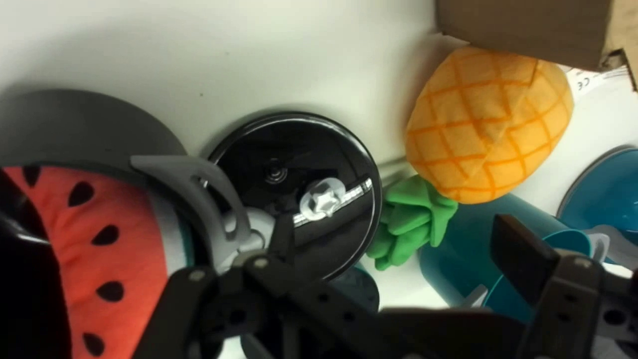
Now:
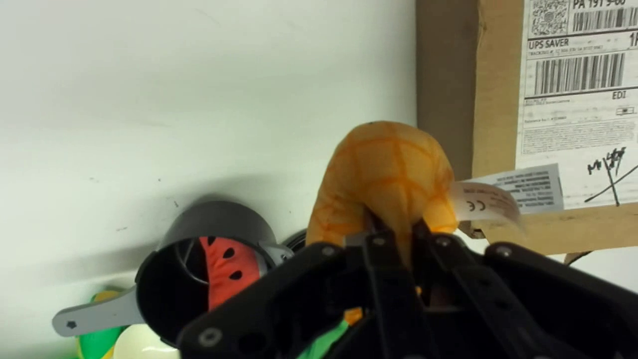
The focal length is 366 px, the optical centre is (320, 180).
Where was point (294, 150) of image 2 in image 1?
out of view
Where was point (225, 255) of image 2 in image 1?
[71, 207]
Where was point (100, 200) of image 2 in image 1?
out of view
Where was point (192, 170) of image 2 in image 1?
out of view
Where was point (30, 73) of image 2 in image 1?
out of view
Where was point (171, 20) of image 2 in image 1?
out of view
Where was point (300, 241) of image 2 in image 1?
[231, 148]
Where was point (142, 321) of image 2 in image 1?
out of view
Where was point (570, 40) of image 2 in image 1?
out of view
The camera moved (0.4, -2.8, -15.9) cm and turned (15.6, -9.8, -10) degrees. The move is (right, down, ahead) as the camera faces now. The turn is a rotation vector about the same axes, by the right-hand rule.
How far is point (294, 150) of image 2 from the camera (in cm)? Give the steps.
Same point in image 1: out of view, so can't triangulate
Estimated depth ~ 34.8 cm
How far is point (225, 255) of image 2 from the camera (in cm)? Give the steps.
Same point in image 1: (71, 207)
Lens distortion: small
Corrected for the turn = (71, 207) rotated by (-15.6, 9.8, 10) degrees = (137, 266)
Shift in x = 137 - 225 = -88 px
Pixels from centre = 137 - 320 = -183 px
Depth = (focal length * move right - pixels from centre * move ahead) / shift = (366 * 0.4 - (-183) * (-15.9)) / (-88) = (146.4 - 2909.7) / (-88) = -2763.3 / (-88) = 31.4 cm
